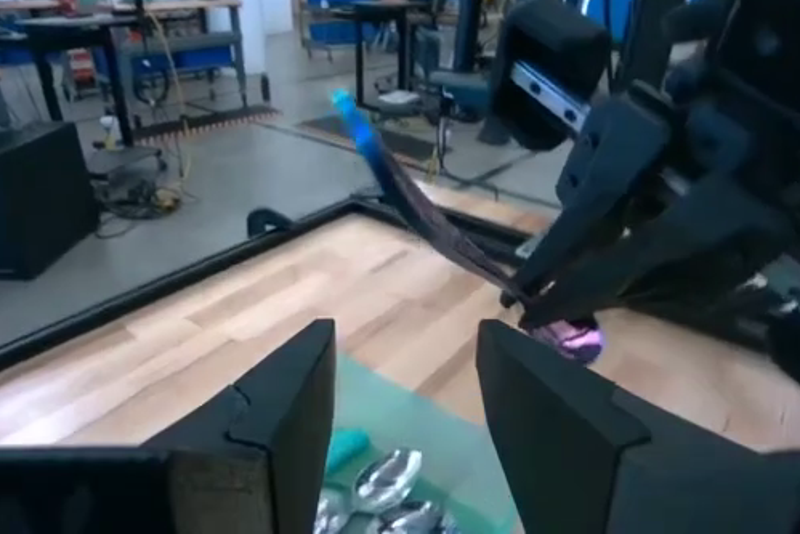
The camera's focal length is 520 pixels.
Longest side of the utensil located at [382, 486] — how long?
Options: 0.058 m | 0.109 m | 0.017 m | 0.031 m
0.058 m
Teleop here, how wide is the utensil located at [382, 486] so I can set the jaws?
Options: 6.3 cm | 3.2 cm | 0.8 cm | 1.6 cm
3.2 cm
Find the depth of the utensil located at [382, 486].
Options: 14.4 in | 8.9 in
14.4 in
